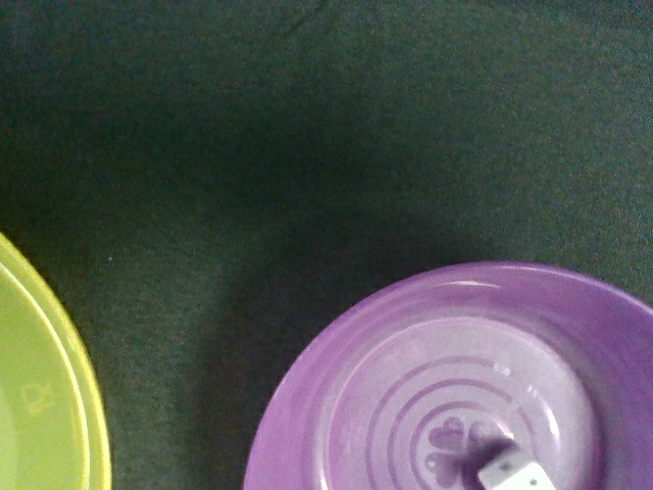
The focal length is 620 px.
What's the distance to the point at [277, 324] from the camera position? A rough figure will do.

It's 19 centimeters away.

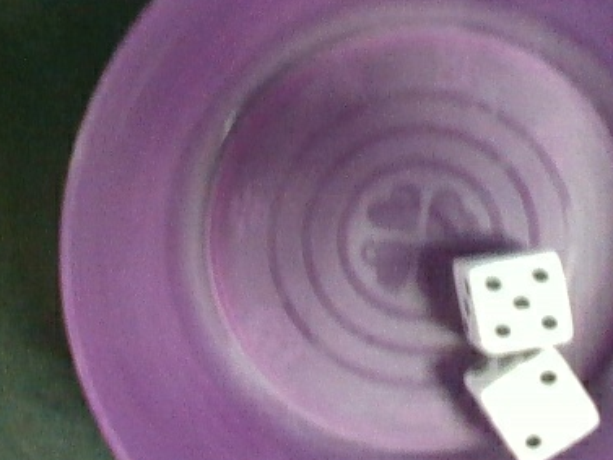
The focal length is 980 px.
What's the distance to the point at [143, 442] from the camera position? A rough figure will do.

It's 15 centimeters away.

